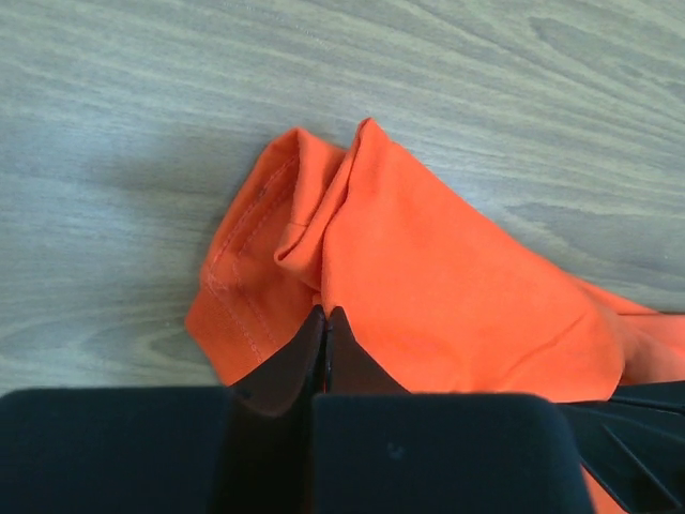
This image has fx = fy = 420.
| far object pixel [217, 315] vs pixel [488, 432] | pixel [217, 315] |
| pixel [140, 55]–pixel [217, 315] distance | 4 inches |
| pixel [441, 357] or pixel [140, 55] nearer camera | pixel [140, 55] |
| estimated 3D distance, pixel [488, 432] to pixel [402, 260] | 6 inches |
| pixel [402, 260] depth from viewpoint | 7 inches |
